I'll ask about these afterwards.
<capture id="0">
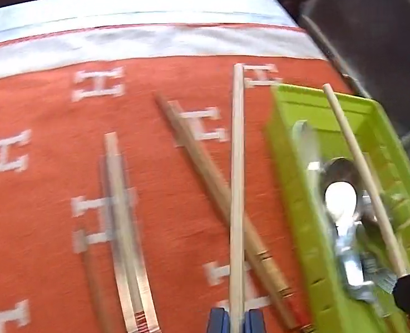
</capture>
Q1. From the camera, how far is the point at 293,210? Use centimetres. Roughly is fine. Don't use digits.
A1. twenty-six centimetres

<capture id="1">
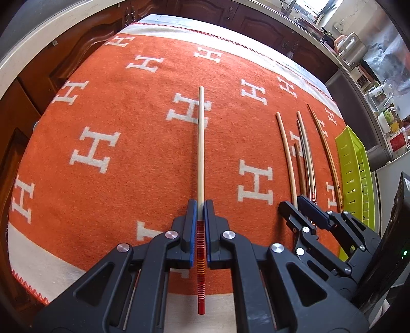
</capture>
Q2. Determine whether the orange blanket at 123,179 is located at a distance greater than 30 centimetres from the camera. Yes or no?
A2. no

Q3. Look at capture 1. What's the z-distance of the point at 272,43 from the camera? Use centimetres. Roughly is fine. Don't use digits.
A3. sixty-six centimetres

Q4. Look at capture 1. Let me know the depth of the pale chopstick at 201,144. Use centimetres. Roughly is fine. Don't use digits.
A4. sixteen centimetres

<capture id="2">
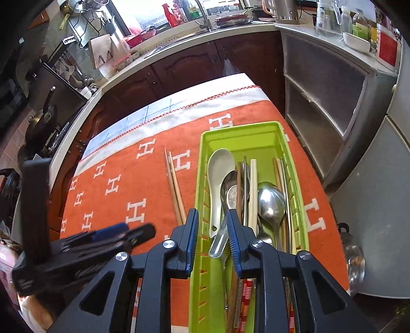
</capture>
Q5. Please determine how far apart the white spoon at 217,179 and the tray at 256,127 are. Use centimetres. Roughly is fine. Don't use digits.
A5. nine centimetres

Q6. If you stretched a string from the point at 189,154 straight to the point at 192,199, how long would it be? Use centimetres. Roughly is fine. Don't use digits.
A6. nine centimetres

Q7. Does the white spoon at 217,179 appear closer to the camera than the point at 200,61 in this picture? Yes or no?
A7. yes

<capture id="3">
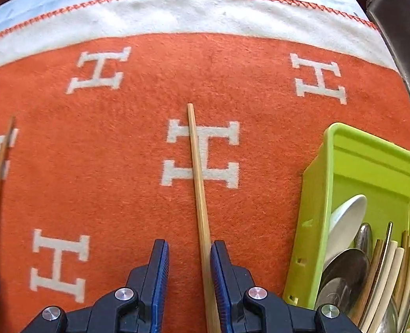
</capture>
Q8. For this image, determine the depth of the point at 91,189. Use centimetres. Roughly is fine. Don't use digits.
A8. thirteen centimetres

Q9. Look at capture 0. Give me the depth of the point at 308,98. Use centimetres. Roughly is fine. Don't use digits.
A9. thirty-one centimetres

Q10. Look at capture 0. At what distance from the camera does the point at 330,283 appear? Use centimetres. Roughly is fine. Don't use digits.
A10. twenty centimetres

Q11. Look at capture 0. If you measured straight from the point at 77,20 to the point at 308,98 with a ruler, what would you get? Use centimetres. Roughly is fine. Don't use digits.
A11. thirty centimetres

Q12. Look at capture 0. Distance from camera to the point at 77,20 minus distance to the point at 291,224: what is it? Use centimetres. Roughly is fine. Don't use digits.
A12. thirteen centimetres

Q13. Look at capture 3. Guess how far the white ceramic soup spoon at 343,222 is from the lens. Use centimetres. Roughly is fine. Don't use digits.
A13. eleven centimetres

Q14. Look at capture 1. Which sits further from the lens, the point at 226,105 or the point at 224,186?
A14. the point at 226,105

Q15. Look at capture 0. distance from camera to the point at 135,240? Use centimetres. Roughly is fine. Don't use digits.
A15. twenty-three centimetres

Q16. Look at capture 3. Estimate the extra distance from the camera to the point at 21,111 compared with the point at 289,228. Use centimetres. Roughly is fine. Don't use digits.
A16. three centimetres

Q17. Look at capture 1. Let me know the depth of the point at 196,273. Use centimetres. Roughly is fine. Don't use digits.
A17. eleven centimetres

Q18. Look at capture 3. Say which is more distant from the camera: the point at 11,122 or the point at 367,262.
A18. the point at 11,122

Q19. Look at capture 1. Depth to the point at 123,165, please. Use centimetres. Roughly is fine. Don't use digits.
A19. fourteen centimetres

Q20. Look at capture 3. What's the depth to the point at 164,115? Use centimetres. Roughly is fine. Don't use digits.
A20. fourteen centimetres

